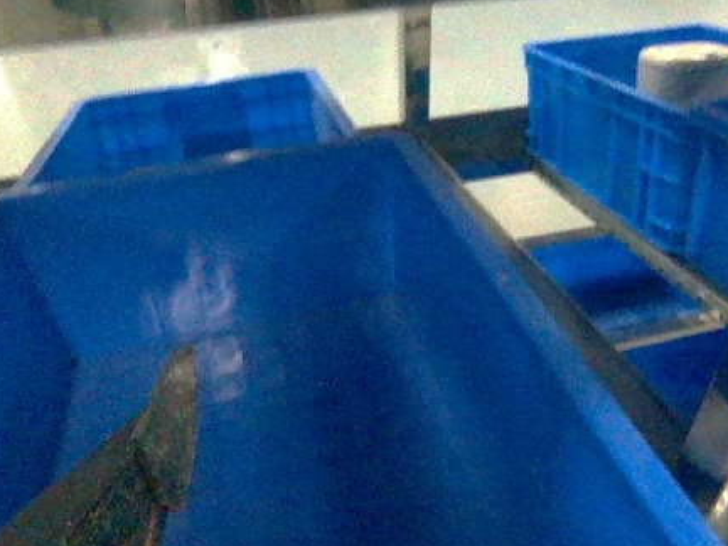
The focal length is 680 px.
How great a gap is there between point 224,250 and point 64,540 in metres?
0.555

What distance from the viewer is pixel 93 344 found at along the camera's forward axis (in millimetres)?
634

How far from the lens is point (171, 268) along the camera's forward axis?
0.615 metres

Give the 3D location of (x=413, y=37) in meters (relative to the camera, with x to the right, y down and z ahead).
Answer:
(0.068, -0.320, 0.913)

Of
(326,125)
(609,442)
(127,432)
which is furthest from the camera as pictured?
(326,125)

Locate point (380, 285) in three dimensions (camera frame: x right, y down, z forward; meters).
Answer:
(0.016, 0.012, 0.661)

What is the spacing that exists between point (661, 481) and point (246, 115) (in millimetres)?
827

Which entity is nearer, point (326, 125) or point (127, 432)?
point (127, 432)

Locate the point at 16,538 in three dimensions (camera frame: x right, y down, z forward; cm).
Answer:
(-3.6, 2.8, 7.3)

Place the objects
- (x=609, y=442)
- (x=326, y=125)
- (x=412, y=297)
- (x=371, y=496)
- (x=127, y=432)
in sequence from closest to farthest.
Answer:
(x=127, y=432) → (x=609, y=442) → (x=371, y=496) → (x=412, y=297) → (x=326, y=125)

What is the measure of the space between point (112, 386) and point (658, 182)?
591mm

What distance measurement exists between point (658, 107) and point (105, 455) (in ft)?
2.373

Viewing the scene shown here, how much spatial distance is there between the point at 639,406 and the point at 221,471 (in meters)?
0.320

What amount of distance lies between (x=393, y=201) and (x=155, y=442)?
1.748 ft

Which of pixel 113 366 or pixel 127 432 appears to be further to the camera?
pixel 113 366

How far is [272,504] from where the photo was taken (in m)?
0.489

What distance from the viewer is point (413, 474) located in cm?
49.4

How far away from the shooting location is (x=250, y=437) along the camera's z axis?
0.544m

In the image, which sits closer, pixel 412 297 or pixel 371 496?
pixel 371 496

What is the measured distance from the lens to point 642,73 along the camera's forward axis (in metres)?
0.952

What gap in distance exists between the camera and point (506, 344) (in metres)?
0.391

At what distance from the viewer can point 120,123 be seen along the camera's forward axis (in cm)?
95.1

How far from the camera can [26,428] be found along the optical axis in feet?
1.652
